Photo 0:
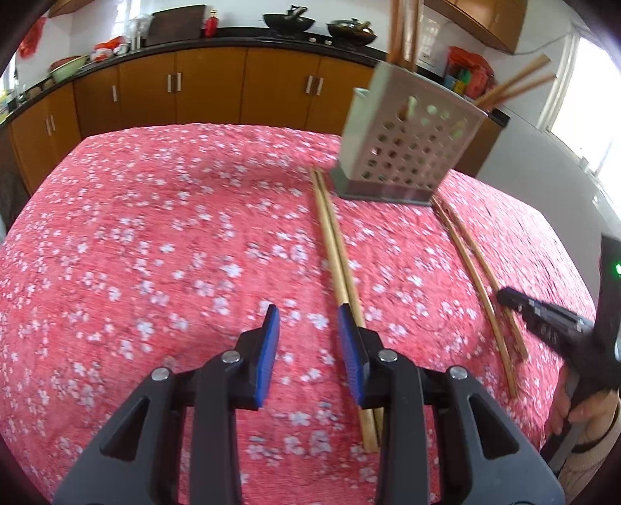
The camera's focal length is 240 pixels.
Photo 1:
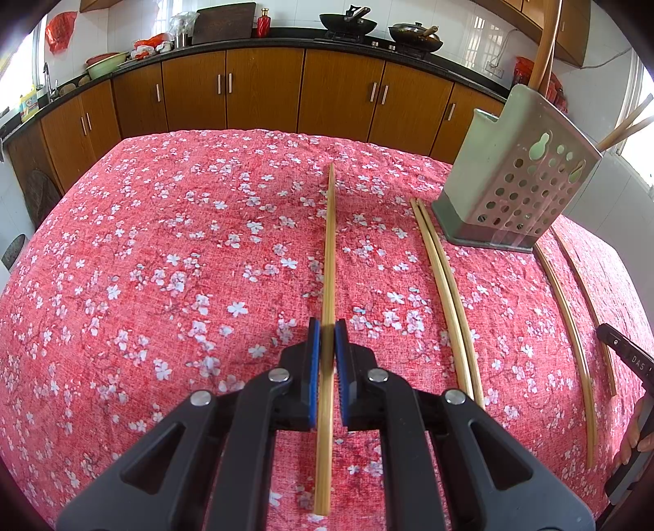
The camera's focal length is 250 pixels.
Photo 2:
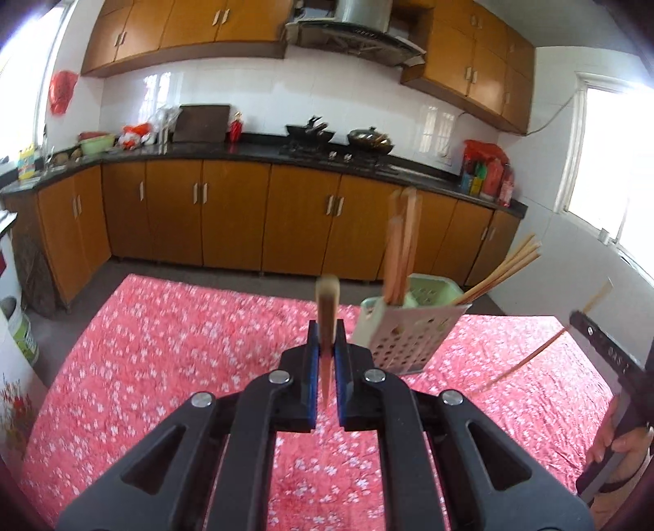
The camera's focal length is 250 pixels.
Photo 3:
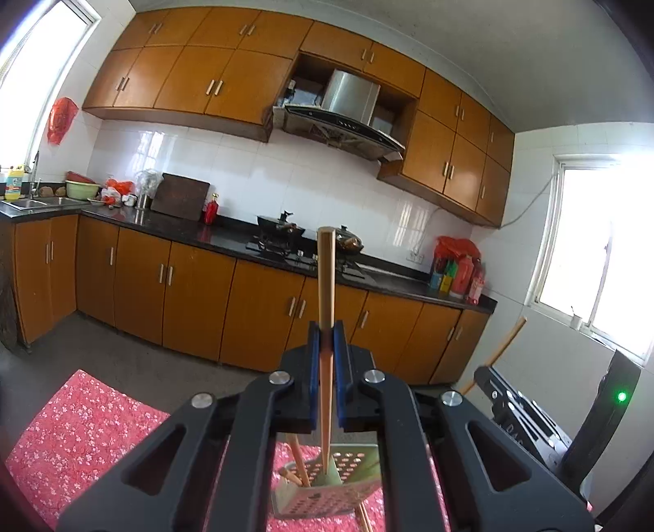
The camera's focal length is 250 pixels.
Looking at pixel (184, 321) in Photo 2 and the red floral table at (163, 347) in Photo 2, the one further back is pixel (184, 321) in Photo 2.
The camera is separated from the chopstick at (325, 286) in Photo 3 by 10 centimetres.
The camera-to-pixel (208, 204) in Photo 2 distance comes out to 128 centimetres.
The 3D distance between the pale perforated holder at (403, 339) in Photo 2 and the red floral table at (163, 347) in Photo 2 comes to 34 centimetres.
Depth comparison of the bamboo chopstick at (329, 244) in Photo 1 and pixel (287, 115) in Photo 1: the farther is pixel (287, 115) in Photo 1.
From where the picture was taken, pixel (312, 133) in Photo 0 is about 33 centimetres away.
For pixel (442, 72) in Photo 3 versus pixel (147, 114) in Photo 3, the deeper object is pixel (442, 72) in Photo 3.
